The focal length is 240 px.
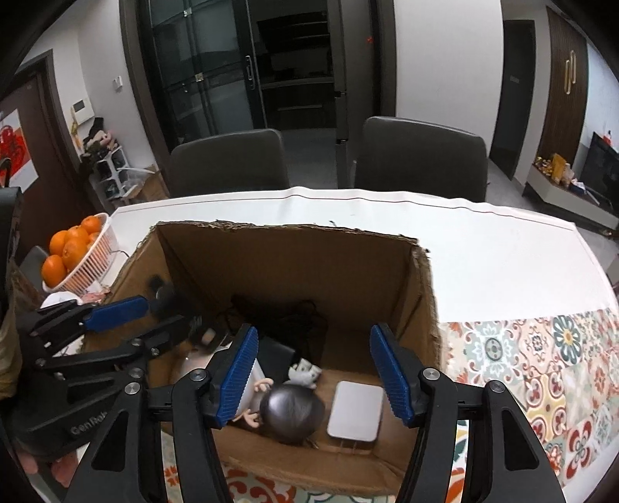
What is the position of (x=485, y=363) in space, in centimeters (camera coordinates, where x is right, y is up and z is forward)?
(20.6, -11.5, 21.3)

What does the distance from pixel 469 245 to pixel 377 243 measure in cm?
29.1

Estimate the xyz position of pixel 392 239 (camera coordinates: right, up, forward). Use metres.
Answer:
(0.051, 0.018, 0.148)

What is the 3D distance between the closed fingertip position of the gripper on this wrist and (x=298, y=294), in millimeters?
92

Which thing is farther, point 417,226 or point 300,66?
point 300,66

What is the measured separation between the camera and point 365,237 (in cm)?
15.3

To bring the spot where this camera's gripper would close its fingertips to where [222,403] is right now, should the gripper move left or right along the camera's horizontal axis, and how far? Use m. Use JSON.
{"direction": "left", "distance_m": 0.030}

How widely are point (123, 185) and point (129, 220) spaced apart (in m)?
1.23

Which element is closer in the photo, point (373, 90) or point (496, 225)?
point (496, 225)

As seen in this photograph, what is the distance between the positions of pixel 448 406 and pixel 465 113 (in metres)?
1.36

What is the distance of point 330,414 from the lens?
19.4 centimetres

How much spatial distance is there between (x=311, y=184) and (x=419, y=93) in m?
1.15

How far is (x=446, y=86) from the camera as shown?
0.77 m

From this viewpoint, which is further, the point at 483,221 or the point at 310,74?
the point at 310,74

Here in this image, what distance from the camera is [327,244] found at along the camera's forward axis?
16.6cm

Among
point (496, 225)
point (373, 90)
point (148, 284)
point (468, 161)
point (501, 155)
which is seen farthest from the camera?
point (501, 155)

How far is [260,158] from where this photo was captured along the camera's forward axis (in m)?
0.51

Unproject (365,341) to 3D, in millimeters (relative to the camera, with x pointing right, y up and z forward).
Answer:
(57, -81, 245)

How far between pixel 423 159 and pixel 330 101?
2.62 meters

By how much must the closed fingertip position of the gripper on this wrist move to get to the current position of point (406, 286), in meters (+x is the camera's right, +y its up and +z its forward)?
(0.066, 0.022, 0.033)

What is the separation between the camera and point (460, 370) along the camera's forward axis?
21.4cm

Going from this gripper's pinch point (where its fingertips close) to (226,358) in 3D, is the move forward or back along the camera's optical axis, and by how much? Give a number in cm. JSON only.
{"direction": "back", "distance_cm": 4.4}

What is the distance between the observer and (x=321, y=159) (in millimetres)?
2140

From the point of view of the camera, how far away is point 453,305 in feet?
0.89

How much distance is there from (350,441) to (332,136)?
9.834ft

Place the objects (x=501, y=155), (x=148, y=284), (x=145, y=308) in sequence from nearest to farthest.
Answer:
(x=145, y=308), (x=148, y=284), (x=501, y=155)

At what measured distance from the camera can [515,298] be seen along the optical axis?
0.856 feet
